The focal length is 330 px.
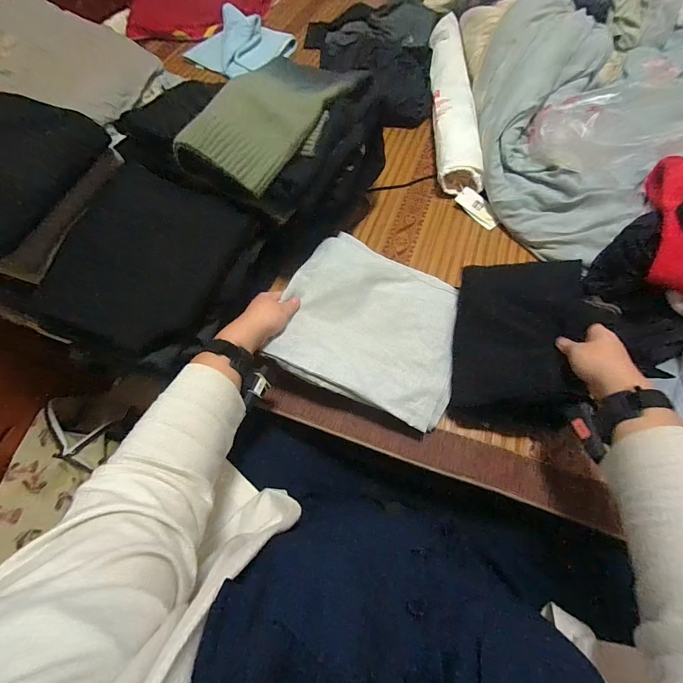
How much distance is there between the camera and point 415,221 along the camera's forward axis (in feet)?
2.42

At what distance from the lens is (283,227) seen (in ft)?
1.92

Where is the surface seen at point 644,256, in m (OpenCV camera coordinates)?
(0.487, -0.137, 0.524)

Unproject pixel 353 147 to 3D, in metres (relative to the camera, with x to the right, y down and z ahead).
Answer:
(0.022, -0.346, 0.581)

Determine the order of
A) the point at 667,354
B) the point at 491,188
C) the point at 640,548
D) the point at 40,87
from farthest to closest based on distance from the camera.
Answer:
the point at 40,87 > the point at 491,188 > the point at 667,354 > the point at 640,548

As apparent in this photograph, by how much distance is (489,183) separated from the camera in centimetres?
71.2

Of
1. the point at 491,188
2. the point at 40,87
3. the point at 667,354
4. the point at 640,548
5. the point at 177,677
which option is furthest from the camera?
the point at 40,87

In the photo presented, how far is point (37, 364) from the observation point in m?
0.83

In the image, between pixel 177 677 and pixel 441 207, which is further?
pixel 441 207

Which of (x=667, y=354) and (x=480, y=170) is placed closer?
(x=667, y=354)

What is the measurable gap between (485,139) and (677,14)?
755mm

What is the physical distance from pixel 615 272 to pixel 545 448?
32.4 cm

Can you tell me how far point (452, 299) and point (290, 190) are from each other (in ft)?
1.10

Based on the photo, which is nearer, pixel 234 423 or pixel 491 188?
pixel 234 423

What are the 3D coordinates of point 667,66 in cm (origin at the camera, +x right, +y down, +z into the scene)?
(82.8, -69.9, 82.8)

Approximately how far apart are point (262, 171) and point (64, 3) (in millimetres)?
1110

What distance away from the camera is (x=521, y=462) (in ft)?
1.64

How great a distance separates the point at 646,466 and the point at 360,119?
2.068ft

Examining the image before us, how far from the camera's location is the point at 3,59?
0.77 metres

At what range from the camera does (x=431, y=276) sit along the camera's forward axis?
646mm

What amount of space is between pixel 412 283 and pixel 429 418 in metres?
0.25

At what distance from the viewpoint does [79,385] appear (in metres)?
0.92

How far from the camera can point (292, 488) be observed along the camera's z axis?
48.6 centimetres
